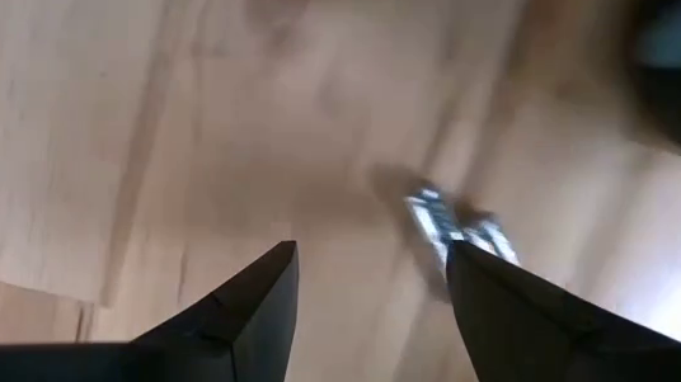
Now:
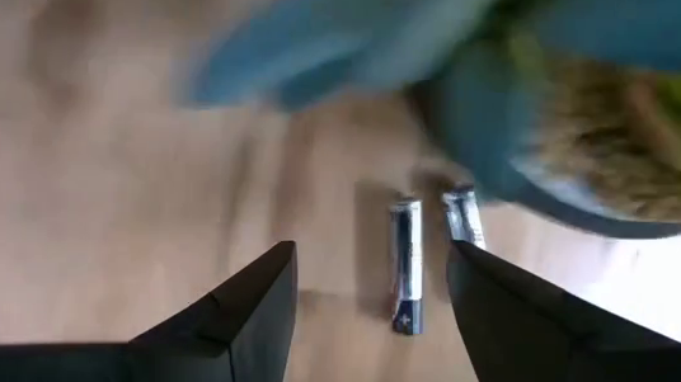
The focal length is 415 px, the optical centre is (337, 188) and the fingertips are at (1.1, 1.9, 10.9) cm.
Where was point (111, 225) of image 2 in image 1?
[317, 186]
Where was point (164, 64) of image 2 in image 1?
[378, 23]
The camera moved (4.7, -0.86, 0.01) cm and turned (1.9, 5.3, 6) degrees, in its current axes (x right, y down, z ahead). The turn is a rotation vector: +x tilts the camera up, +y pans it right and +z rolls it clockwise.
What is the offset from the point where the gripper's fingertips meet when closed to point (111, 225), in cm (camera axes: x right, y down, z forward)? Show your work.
In image 1: (317, 186)
Lens distortion: small
Without the rotation = (317, 186) rotated by (-1.9, -5.3, -6) degrees = (279, 204)
Shift in x = 279 − 111 = 168 px
Pixels from centre = 279 − 337 = -58 px
Depth = (focal length × move right − pixels from centre × move ahead) / shift = (415 × 4.7 − (-58) × 0.01) / 168 = (1950.5 − (-0.58)) / 168 = 1951.08 / 168 = 11.6 cm
Right of the camera = (x − centre x) × depth / focal length = (111 − 337) × 11.6 / 415 = -6.3 cm
Down from the camera = (y − centre y) × depth / focal length = (225 − 188) × 11.6 / 415 = 1.0 cm
Offset = (right, down, depth) − fingertips = (-6.3, 1.0, 11.6) − (1.1, 1.9, 10.9) = (-7.4, -0.9, 0.7) cm
Between the fingers? no
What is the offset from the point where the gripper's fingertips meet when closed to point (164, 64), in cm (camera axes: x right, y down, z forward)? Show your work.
In image 1: (378, 23)
Lens distortion: small
Without the rotation = (378, 23) rotated by (-1.9, -5.3, -6) degrees = (323, 38)
Shift in x = 323 − 164 = 159 px
Pixels from centre = 323 − 337 = -14 px
Depth = (focal length × move right − pixels from centre × move ahead) / shift = (415 × 4.7 − (-14) × 0.01) / 159 = (1950.5 − (-0.14)) / 159 = 1950.64 / 159 = 12.3 cm
Right of the camera = (x − centre x) × depth / focal length = (164 − 337) × 12.3 / 415 = -5.1 cm
Down from the camera = (y − centre y) × depth / focal length = (64 − 188) × 12.3 / 415 = -3.7 cm
Offset = (right, down, depth) − fingertips = (-5.1, -3.7, 12.3) − (1.1, 1.9, 10.9) = (-6.2, -5.6, 1.4) cm
Between the fingers? no
